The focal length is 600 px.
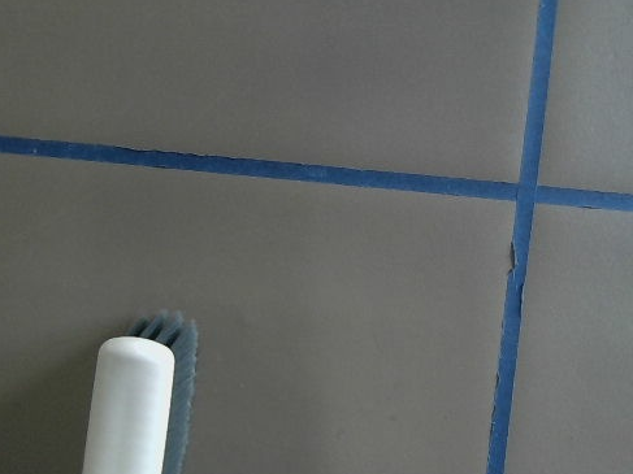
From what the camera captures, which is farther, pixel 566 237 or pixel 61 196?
pixel 61 196

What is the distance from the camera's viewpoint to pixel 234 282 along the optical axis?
353 millimetres

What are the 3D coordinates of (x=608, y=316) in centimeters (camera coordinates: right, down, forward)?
(16.8, 4.5, 33.7)

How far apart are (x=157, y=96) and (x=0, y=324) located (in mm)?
165

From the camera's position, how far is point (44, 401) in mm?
363

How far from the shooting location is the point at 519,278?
1.117 ft

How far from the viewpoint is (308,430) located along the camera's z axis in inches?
13.80

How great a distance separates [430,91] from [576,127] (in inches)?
3.35

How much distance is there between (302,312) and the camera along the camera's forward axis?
35.0 cm

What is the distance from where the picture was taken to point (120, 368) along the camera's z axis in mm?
299

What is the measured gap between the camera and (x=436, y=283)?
1.129 ft

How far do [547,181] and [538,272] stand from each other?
0.052m

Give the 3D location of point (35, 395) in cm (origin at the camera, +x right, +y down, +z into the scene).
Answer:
(-16.8, 9.5, 36.4)

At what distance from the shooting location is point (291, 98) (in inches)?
13.78

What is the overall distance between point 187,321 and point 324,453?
4.42 inches

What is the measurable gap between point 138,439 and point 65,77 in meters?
0.211

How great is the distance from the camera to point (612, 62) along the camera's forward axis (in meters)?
0.336

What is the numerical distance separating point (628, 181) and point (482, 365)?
0.134 meters

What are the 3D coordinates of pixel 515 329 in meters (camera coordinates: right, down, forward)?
(0.115, 0.053, 0.341)

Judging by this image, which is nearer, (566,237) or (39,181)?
(566,237)

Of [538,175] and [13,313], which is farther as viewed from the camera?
[13,313]
